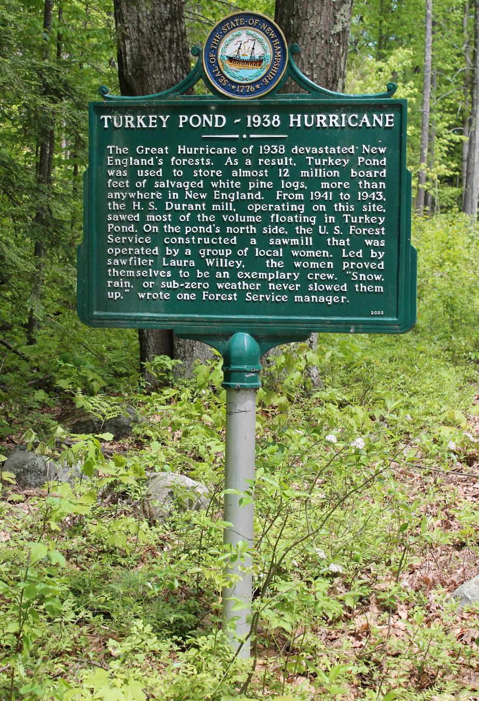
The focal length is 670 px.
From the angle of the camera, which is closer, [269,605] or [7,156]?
[269,605]

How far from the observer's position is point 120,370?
738cm

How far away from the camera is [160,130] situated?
135 inches

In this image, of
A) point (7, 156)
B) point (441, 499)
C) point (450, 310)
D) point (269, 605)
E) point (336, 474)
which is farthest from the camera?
point (450, 310)

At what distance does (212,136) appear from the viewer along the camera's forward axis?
133 inches

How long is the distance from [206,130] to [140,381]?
3541 mm

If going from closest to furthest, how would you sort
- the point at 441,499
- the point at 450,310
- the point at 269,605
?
the point at 269,605 → the point at 441,499 → the point at 450,310

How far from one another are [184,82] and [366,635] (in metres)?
3.04

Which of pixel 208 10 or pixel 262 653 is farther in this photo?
pixel 208 10

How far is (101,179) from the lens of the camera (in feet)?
11.4

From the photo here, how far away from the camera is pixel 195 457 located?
562 centimetres

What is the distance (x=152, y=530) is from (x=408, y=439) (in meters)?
2.52

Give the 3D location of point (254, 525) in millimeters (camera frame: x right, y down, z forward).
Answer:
(82, 974, 3729)

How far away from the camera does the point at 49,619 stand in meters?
3.51

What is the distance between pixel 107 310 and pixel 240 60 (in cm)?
141

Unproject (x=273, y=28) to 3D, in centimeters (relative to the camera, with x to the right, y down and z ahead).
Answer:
(16, -153, 318)

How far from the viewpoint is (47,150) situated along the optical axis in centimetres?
753

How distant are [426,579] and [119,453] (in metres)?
2.67

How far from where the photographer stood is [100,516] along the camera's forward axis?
15.1 feet

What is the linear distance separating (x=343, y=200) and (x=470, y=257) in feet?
31.6

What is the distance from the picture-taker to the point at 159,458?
13.3ft

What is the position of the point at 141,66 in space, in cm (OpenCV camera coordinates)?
(-95, -276, 652)

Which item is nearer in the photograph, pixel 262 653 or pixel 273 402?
pixel 262 653
